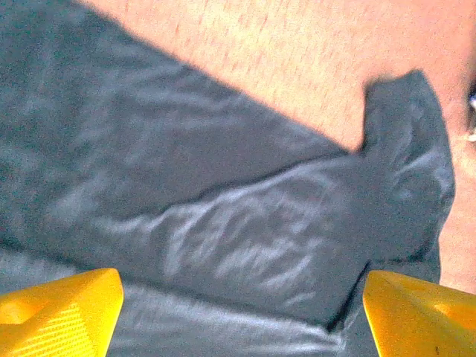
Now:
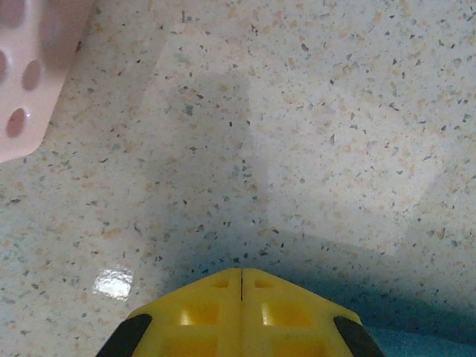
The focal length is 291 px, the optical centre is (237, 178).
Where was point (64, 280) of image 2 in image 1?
out of view
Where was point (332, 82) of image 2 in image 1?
out of view
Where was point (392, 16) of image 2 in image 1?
out of view
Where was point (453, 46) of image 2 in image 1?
out of view
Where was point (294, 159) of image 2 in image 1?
out of view
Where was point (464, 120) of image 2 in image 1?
out of view
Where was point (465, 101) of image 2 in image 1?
out of view
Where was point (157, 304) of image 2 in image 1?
on the gripper
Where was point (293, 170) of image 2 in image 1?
out of view
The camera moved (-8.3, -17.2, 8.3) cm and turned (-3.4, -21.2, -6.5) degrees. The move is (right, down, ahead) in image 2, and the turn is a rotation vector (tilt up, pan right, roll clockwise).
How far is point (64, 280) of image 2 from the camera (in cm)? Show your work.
Match in image 1: out of view, so can't triangulate
Estimated depth ≈ 12.4 cm
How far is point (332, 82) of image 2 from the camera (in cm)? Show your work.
Match in image 1: out of view, so can't triangulate
Estimated depth ≈ 11.5 cm
